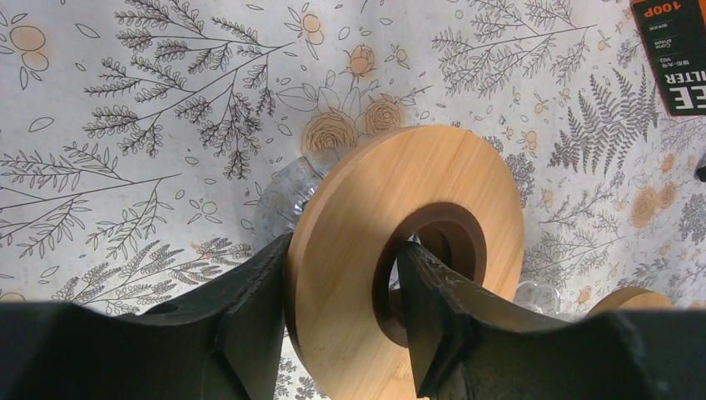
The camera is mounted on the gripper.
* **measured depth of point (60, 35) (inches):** 6.7
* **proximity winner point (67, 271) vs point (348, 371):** point (348, 371)
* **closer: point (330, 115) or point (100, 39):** point (100, 39)
